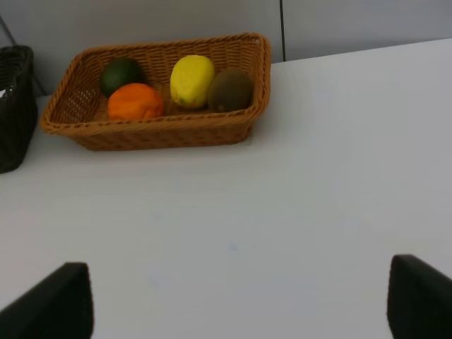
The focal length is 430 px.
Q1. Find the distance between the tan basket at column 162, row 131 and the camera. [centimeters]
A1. 49.9

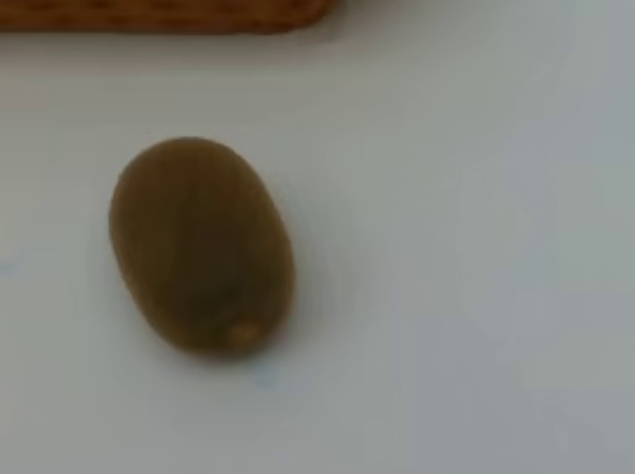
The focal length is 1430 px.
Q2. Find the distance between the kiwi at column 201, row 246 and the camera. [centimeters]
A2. 42.1

